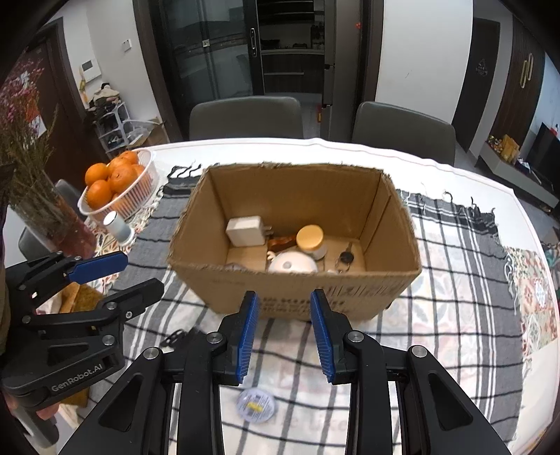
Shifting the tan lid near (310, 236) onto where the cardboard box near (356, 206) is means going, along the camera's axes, 0.066 meters to the right, 0.042 meters up and 0.017 meters back.
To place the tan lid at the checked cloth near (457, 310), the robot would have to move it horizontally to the right in the image.
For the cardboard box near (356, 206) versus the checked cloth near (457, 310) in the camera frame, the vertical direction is up.
